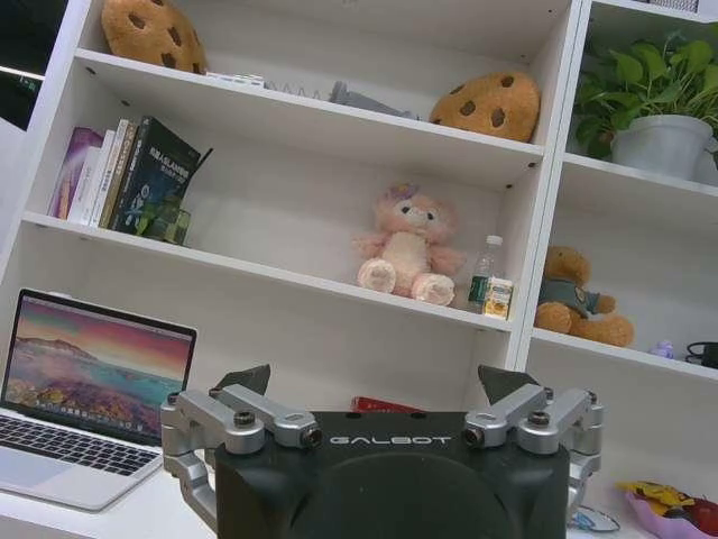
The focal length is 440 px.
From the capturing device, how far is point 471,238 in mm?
1068

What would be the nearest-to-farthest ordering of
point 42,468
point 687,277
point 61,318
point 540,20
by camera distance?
point 42,468 < point 61,318 < point 540,20 < point 687,277

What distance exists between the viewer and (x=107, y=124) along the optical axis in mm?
1018

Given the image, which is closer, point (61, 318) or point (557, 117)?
point (61, 318)

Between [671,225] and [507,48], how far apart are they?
574 mm

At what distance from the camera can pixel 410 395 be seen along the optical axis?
103.0cm

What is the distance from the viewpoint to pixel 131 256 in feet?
3.493

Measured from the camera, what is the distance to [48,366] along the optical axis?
70.4cm

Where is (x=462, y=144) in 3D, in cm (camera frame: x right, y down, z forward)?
(21.3, -25.6, 86.9)

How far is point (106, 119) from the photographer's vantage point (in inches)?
39.78

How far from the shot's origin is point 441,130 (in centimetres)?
84.8

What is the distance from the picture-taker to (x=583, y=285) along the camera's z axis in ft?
3.214

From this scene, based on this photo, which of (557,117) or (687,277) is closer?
(557,117)

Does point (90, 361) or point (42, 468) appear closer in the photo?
point (42, 468)

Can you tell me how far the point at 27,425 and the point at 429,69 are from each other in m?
1.117

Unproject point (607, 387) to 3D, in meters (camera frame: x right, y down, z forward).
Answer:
(0.599, 0.272, 1.036)

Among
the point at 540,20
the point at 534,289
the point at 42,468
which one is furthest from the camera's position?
the point at 540,20

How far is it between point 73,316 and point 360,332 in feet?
1.920

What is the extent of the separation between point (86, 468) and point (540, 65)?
116.5cm

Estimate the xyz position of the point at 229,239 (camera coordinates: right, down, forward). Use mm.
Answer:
(-307, -82, 1074)

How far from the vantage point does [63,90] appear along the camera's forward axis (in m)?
0.867

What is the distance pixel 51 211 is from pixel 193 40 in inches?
19.73

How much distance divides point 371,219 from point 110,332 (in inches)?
24.28
